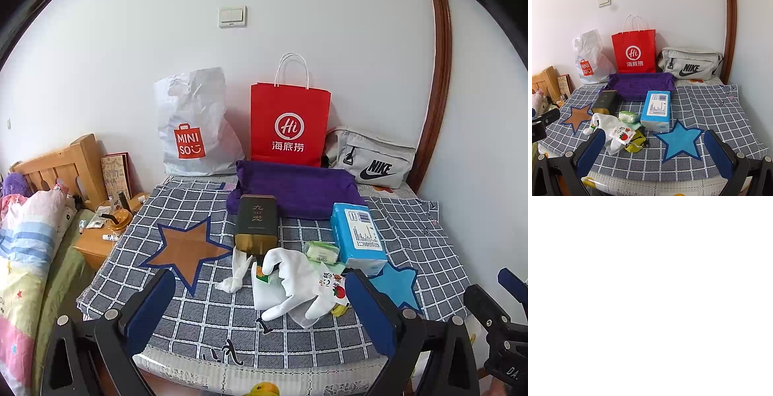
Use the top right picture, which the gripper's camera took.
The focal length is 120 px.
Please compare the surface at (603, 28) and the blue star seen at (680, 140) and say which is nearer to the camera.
The blue star seen at (680, 140).

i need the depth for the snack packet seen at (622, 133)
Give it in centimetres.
~30.3 cm.

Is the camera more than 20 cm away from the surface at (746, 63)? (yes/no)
Yes.

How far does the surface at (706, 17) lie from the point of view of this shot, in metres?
~0.539 m.

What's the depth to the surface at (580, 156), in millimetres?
~64 mm.

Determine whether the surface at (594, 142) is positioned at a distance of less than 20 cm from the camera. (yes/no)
Yes.

